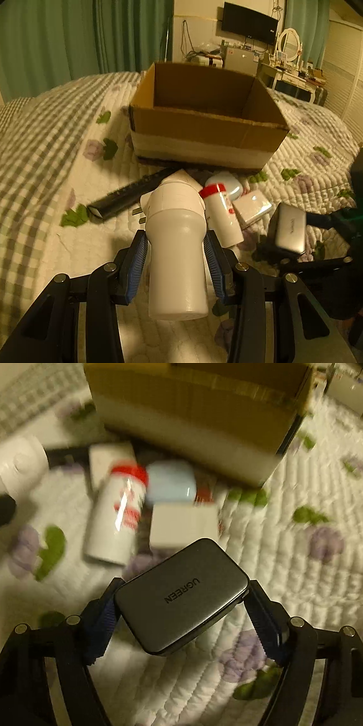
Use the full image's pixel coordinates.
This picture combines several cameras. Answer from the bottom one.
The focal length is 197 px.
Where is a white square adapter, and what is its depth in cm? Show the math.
Pixel: (184, 525)
Edges: (150, 527), (219, 525)
Size in the image = √((219 − 150)² + (527 − 525)²) = 69 px
True size ≈ 5.3 cm
Depth = focal length × true size / size in the image = 197 × 5.3 / 69 = 15.1 cm
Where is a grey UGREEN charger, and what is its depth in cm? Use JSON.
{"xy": [182, 595], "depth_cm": 9.4}
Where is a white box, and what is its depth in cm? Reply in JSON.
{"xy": [109, 458], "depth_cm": 17.8}
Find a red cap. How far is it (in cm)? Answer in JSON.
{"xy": [130, 471], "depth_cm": 14.5}
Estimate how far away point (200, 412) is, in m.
0.13
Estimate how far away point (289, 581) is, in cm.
14.3
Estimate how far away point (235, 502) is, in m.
0.19
